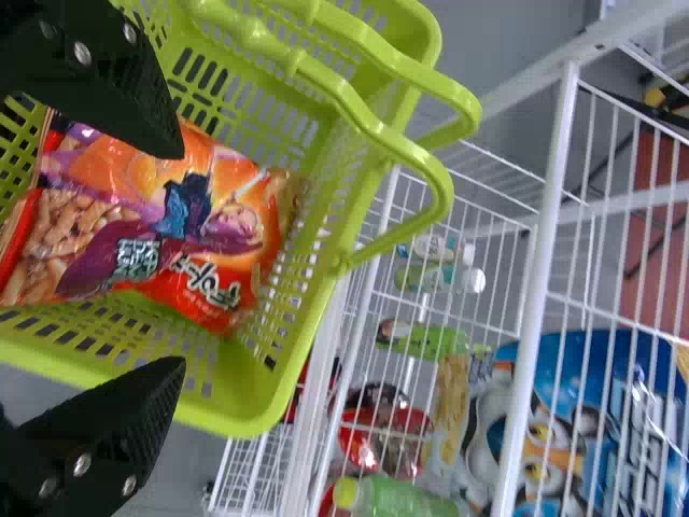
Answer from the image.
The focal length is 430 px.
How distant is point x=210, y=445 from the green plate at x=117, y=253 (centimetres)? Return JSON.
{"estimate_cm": null}
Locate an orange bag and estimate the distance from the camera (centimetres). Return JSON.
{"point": [177, 232], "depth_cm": 30.5}
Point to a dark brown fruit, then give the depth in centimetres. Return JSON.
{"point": null, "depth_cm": null}
